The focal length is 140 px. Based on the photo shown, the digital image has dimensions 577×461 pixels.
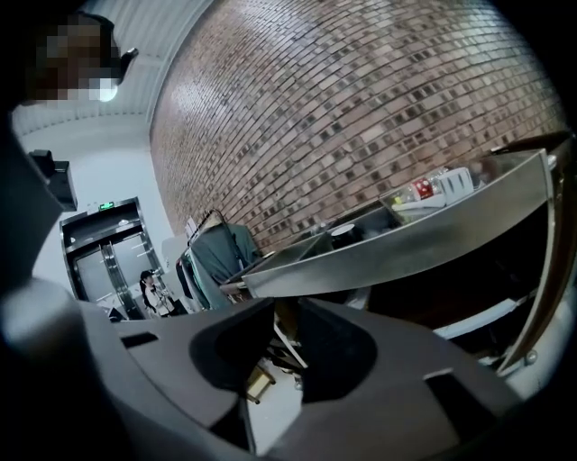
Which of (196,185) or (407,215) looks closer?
(407,215)

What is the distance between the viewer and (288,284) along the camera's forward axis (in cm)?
28.7

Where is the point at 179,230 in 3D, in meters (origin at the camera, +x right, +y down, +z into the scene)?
(-2.003, 0.006, 2.110)

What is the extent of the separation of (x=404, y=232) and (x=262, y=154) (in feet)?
2.797

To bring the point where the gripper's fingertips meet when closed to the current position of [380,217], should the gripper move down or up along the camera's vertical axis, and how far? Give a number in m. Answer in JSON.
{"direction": "up", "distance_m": 0.087}

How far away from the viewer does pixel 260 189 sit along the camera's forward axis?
87.7cm

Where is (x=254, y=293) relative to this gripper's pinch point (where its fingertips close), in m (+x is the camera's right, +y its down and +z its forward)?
(-0.092, 0.133, 0.259)

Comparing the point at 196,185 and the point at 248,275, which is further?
the point at 196,185

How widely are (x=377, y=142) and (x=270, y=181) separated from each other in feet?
2.000

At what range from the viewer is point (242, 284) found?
1.374 ft

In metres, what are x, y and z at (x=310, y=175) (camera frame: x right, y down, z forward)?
(0.113, -0.287, 0.682)

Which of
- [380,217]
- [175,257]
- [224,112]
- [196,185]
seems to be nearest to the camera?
[380,217]

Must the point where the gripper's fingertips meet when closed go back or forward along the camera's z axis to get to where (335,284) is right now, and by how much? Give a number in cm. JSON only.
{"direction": "forward", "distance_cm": 12.0}

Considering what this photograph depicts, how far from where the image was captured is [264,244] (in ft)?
3.316

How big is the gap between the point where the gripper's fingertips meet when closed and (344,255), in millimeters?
137

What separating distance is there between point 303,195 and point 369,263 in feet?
1.977

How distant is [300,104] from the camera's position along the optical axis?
1.875ft

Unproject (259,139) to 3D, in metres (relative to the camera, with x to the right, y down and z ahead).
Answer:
(-0.189, -0.575, 0.759)

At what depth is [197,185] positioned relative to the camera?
1.298 meters

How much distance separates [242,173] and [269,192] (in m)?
0.281

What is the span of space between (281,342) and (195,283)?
0.944m

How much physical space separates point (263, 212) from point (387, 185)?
0.739m

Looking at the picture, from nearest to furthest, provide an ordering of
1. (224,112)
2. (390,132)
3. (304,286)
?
(304,286) < (390,132) < (224,112)

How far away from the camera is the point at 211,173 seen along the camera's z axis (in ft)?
3.644

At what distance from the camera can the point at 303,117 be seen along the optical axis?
23.31 inches

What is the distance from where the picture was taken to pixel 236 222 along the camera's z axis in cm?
110.9

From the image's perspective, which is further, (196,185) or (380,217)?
(196,185)
